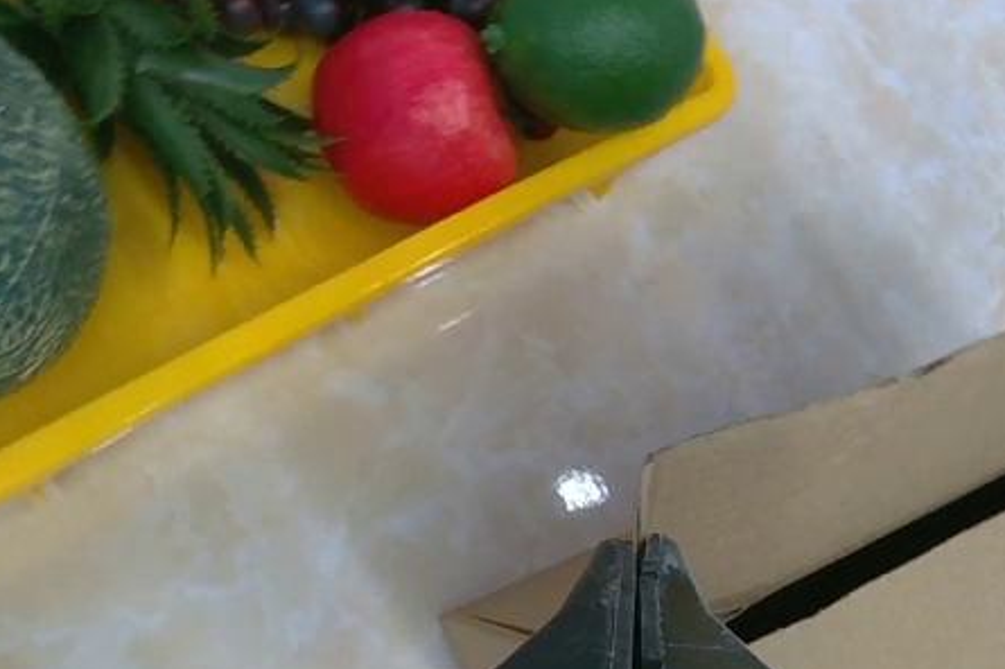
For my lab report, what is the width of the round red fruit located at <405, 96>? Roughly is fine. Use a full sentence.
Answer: The width across the round red fruit located at <405, 96> works out to 64mm.
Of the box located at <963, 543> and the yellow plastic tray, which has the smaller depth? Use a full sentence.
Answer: In this photo, of the box located at <963, 543> and the yellow plastic tray, the one closer to the camera is the box.
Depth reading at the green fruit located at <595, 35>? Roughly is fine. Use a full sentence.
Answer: Relative to the camera, the green fruit located at <595, 35> sits at a depth of 300mm.
